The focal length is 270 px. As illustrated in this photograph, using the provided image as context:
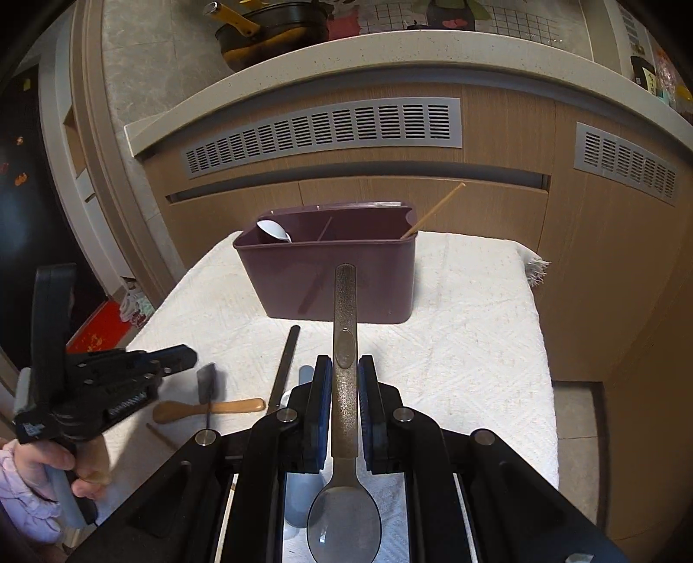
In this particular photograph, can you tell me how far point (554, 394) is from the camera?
598mm

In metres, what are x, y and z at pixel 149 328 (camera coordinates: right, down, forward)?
(-0.313, 0.056, 0.342)

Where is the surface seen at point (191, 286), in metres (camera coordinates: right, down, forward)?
(-0.265, -0.013, 0.408)

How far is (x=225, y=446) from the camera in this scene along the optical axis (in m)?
0.07

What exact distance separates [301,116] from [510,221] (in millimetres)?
390

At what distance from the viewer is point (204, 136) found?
1.448ft

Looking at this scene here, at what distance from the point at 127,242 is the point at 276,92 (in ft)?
2.00

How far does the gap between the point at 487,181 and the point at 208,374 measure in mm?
476

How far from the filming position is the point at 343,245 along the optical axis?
9.23 inches

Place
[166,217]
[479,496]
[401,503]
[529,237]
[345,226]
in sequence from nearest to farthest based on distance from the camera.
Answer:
1. [479,496]
2. [401,503]
3. [345,226]
4. [529,237]
5. [166,217]

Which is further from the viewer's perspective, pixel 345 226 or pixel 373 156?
pixel 373 156

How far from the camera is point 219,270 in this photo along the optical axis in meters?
0.43

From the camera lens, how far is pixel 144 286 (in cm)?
70.9

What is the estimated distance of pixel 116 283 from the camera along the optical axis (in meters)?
1.49

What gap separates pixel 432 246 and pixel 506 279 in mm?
129

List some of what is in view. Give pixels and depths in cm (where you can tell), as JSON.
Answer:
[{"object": "small black spatula", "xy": [207, 381], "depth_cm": 25.7}, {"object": "white spoon", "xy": [275, 230], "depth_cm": 29.8}, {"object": "wooden spoon", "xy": [173, 412], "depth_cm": 22.5}, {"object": "dark metal spoon", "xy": [344, 312], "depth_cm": 13.8}, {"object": "chopstick", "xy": [434, 208]}, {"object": "white cloth", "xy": [476, 329], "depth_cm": 26.2}]

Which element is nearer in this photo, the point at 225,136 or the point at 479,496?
the point at 479,496

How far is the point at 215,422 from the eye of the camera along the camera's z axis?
0.22 m
